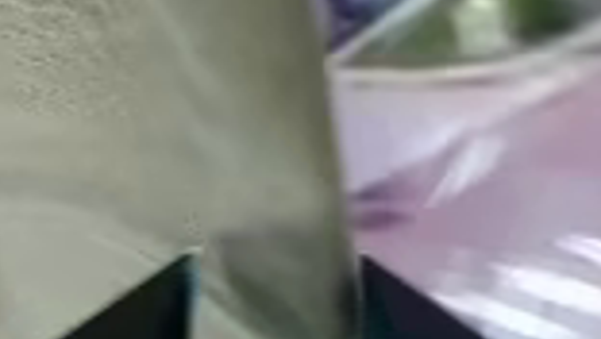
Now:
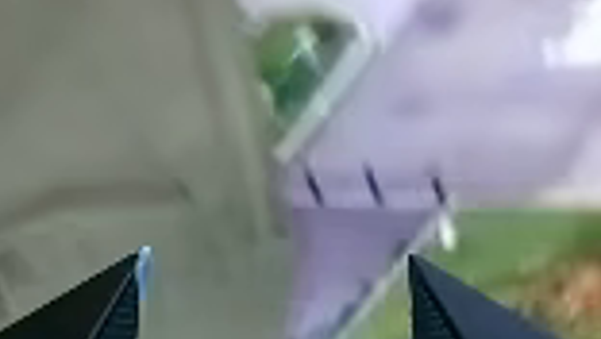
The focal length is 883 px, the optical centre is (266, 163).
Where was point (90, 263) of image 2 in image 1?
[198, 148]
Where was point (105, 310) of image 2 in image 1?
on the gripper
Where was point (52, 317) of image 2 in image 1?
on the gripper
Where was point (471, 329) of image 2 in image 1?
on the gripper
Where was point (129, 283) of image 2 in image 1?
on the gripper
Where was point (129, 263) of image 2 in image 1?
on the gripper
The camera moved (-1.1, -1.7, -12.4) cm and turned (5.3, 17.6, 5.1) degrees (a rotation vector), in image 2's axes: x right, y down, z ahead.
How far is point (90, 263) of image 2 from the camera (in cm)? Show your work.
Same point in image 1: (198, 148)
Lens distortion: small
Without the rotation = (198, 148) rotated by (-5.3, -17.6, -5.1) degrees = (-89, 252)
Shift in x = -89 − 90 = -179 px
Pixels from centre = -89 − 266 = -355 px
Depth = (focal length × move right − pixels from centre × move ahead) / shift = (883 × (-1.1) − (-355) × (-12.4)) / (-179) = (-971.3 − 4402) / (-179) = -5373.3 / (-179) = 30.0 cm
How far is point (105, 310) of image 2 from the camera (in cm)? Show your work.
Same point in image 1: it moves with the camera, so can't triangulate
Depth by eye ≈ 13.3 cm
